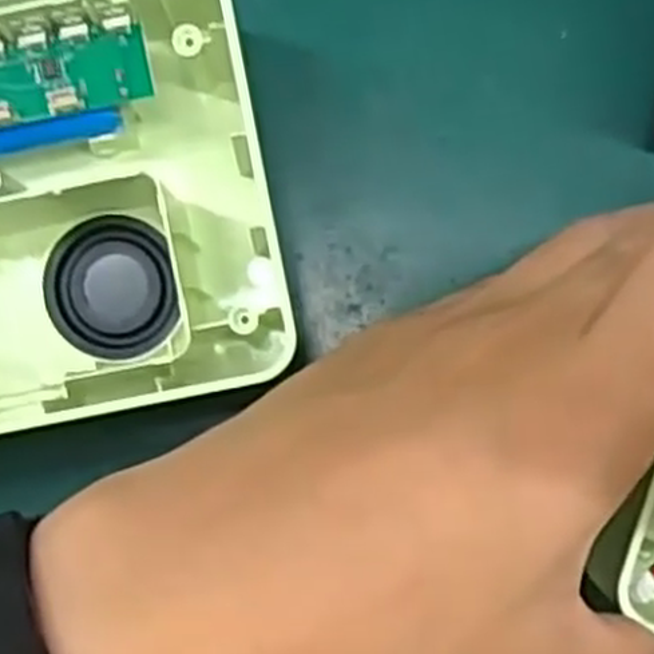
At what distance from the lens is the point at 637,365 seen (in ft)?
0.643

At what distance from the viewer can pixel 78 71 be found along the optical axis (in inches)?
10.71

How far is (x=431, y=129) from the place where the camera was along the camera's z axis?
298 mm

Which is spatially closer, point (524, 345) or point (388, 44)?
point (524, 345)

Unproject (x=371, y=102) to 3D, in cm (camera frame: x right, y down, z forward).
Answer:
(1.3, -6.2, 29.8)

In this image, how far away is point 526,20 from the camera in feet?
0.976

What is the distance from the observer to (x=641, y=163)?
29.5cm

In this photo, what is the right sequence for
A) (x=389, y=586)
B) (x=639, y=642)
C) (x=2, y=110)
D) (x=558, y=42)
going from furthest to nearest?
(x=558, y=42), (x=2, y=110), (x=639, y=642), (x=389, y=586)

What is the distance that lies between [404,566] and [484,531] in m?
0.017

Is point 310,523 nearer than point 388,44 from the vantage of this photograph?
Yes

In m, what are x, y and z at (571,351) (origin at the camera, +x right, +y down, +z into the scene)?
(0.049, 0.005, 0.202)

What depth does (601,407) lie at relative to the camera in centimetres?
19.5

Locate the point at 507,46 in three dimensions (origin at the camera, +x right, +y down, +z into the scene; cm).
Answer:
(5.1, -7.7, 29.7)

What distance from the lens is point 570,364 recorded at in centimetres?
20.1

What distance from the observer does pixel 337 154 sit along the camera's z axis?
0.299m

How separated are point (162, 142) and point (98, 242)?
0.111 ft

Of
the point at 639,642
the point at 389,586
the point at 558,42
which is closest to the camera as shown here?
the point at 389,586

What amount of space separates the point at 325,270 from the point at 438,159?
4.5cm

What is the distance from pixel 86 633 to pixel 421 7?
7.78 inches

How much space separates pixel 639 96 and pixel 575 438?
138 mm

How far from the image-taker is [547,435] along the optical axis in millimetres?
195

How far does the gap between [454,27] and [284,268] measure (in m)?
0.082
